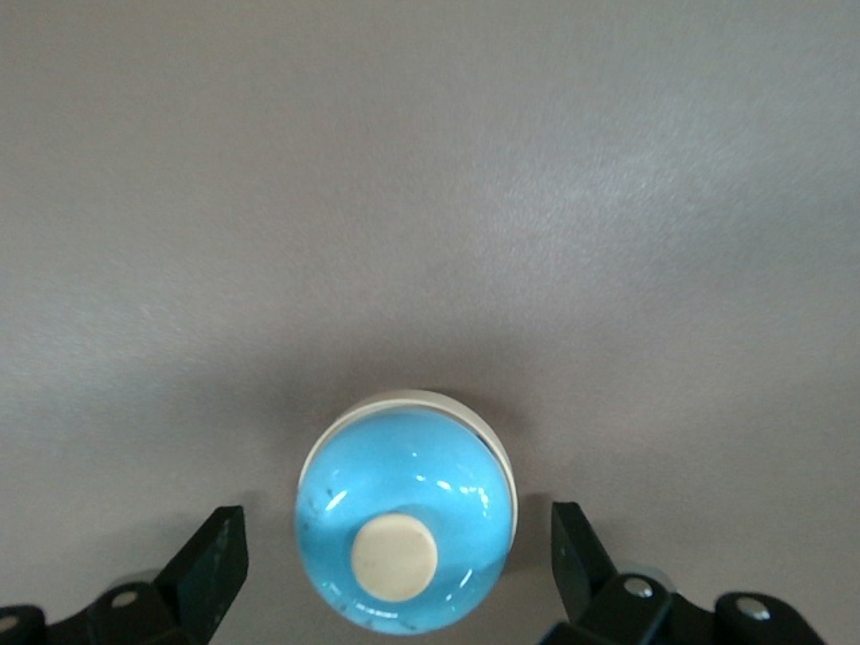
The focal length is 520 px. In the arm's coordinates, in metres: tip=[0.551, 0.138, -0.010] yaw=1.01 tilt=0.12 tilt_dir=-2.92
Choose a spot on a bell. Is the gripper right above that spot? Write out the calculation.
Bell: pixel (405, 530)
Spot straight below the gripper: (398, 513)
Gap right in the picture ≈ 0.007 m
Gap up in the picture ≈ 0.013 m (as if seen from straight overhead; perspective puts the point's pixel below the landing spot)
Picture right, in the arm's axes = (cos(yaw), sin(yaw)) = (cos(1.01), sin(1.01)) = (0.532, 0.847)
Picture up, in the arm's axes = (-sin(yaw), cos(yaw)) = (-0.847, 0.532)
Move = gap right × picture right + gap up × picture up = 0.007 × (0.532, 0.847) + 0.013 × (-0.847, 0.532) = (-0.007, 0.013) m
New position = tip + move = (0.551, 0.138) + (-0.007, 0.013) = (0.544, 0.151) m
Distance to move = √((-0.007)² + 0.013²) = 0.015 m
Lined up (within 0.02 m)? 0.015 < 0.02, so yes
